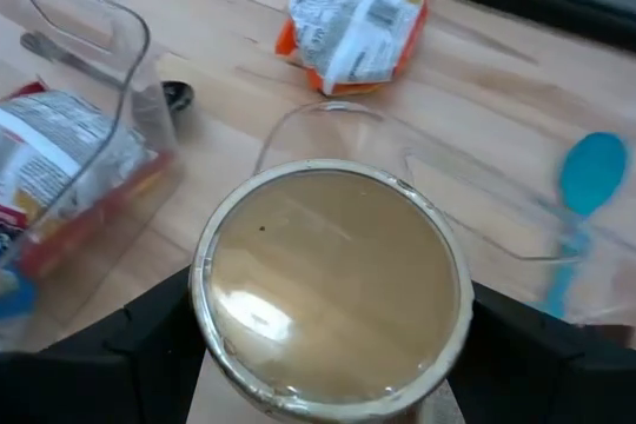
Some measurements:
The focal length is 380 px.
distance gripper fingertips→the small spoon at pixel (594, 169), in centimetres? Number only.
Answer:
24.6
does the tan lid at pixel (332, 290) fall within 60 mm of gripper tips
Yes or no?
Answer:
yes
